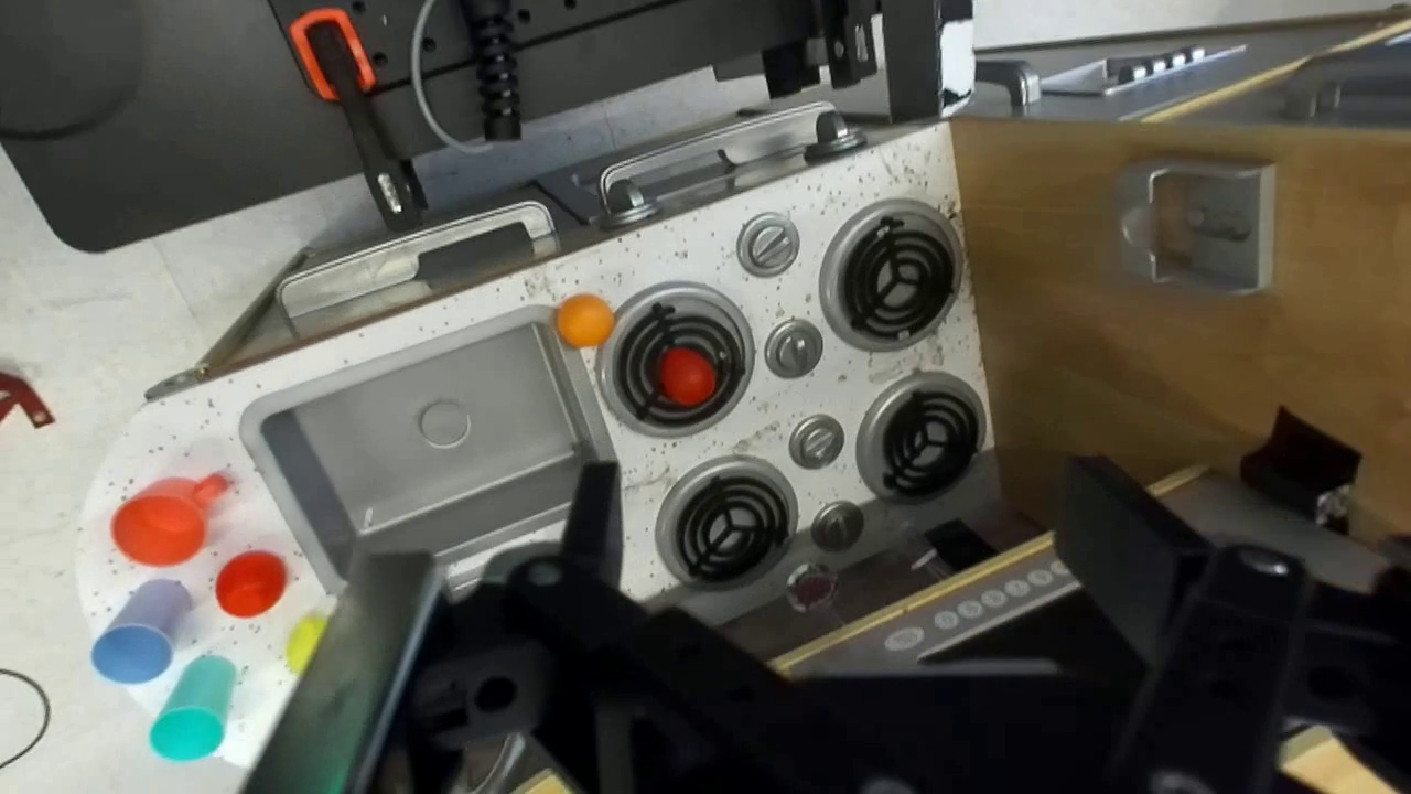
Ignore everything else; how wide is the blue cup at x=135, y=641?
About 1.8 inches
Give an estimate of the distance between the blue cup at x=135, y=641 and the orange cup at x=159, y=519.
About 3.2 inches
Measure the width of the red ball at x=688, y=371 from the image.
About 1.7 inches
